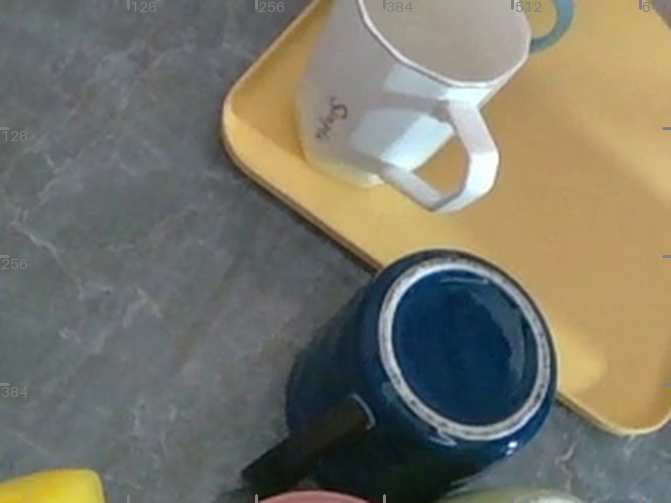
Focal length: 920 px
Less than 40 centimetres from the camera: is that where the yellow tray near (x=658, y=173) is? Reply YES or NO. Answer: NO
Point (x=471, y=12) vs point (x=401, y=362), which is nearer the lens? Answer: Point (x=401, y=362)
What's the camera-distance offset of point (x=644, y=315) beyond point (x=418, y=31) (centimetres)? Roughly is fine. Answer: 7 centimetres
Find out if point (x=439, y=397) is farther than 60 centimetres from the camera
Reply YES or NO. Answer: NO
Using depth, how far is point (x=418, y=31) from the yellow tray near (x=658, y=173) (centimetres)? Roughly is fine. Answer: 20 centimetres
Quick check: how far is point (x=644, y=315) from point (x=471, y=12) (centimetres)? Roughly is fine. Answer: 19 centimetres
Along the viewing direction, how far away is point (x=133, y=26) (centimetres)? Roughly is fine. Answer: 46 centimetres
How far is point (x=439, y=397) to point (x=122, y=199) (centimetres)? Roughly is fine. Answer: 17 centimetres
